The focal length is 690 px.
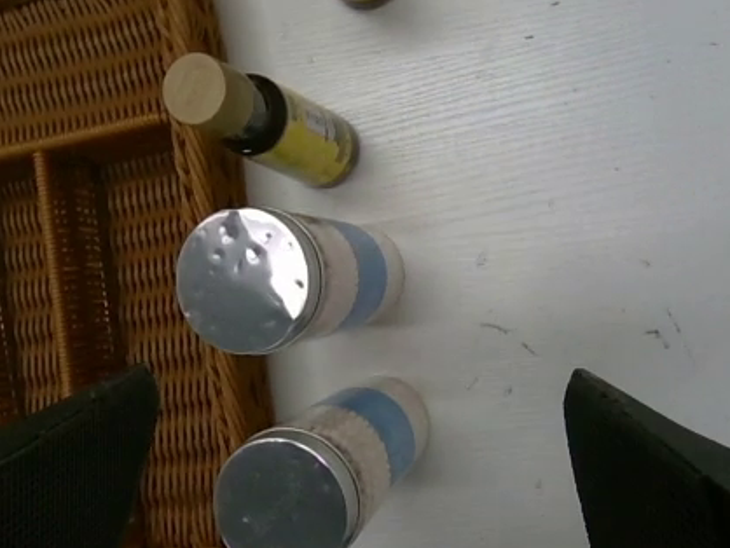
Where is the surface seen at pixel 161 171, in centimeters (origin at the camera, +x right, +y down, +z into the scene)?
(-12.7, -6.3, 43.4)

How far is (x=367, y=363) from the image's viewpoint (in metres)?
0.404

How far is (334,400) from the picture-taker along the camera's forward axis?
322mm

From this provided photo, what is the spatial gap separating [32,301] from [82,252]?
7.4 centimetres

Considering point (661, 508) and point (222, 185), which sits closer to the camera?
point (661, 508)

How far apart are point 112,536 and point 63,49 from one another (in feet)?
1.328

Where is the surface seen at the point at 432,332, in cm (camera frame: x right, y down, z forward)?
(3.9, 3.4, 39.3)

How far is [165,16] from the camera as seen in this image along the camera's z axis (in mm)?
370

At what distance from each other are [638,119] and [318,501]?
0.842 feet

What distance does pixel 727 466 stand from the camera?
0.088 meters

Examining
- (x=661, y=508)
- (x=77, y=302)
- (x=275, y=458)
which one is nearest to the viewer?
(x=661, y=508)

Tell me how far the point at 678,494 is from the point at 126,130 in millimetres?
354

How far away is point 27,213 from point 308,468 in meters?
0.311

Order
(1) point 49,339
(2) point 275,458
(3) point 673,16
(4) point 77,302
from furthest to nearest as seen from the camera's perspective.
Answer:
(1) point 49,339 > (4) point 77,302 > (3) point 673,16 > (2) point 275,458

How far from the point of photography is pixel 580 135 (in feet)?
1.211

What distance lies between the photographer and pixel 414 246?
0.396 m

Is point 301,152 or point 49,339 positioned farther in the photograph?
point 49,339

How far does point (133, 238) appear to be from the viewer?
0.441 meters

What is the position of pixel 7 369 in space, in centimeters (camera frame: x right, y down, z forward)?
(-23.7, 6.3, 45.7)

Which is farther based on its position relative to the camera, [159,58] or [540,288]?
[159,58]

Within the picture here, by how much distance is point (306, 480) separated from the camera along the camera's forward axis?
0.835 feet

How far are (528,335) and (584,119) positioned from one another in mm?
121

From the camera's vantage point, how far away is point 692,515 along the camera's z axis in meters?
0.084
